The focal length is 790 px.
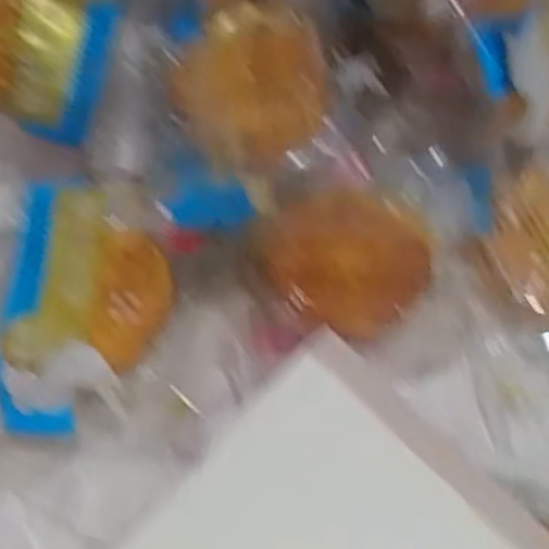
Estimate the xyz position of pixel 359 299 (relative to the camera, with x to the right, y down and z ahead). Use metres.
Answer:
(0.033, 0.009, 0.307)

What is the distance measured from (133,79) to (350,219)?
12.6cm

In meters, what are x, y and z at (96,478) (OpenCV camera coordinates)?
(-0.072, 0.082, 0.327)

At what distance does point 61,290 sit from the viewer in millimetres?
316

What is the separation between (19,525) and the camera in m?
0.320

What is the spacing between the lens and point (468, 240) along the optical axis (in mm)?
321

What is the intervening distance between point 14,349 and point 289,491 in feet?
0.387

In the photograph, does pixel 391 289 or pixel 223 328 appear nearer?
pixel 391 289

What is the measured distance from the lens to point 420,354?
1.092 feet

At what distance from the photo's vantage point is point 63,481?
327mm

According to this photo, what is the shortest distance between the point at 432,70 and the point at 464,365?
0.129 metres

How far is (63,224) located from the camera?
1.068ft

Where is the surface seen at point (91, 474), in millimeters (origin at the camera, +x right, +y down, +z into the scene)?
(-74, 81, 327)

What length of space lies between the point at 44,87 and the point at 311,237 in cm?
12.6

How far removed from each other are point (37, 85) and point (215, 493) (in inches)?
7.02

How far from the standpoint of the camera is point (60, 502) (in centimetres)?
32.5

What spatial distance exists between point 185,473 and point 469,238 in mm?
148

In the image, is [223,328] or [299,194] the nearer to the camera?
[299,194]

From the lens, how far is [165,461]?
327mm

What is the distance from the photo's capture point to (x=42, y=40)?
12.24 inches
